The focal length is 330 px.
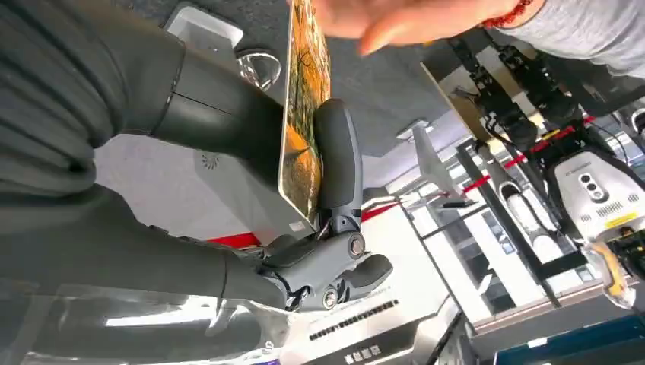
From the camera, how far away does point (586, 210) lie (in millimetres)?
1422

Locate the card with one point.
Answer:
(304, 113)

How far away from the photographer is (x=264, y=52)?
1480mm

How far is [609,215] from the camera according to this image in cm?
138.0

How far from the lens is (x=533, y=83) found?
5.208ft

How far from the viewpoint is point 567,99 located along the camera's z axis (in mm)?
1432

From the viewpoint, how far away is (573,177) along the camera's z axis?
4.745 ft

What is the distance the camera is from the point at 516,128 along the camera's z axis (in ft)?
5.106
